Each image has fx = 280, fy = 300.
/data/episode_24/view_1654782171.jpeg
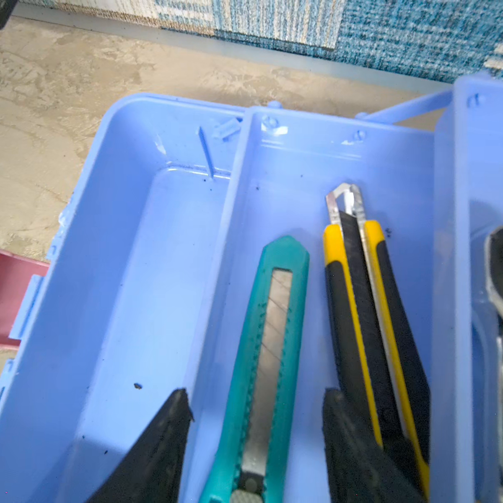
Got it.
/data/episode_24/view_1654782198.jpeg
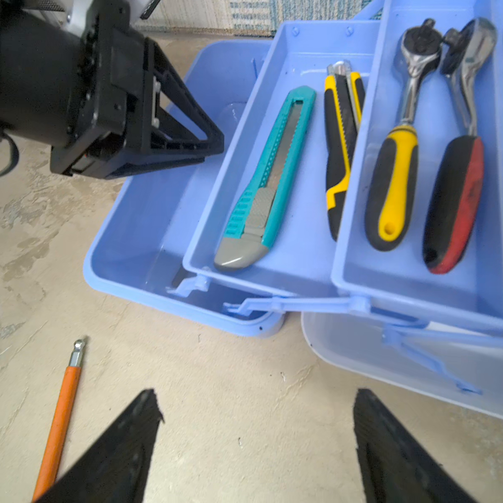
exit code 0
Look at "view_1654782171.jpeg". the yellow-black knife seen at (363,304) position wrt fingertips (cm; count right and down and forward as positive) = 5.0, -0.8, 4.1
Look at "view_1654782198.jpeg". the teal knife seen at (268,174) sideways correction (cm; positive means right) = 1.2
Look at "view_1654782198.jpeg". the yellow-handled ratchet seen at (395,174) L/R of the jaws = right
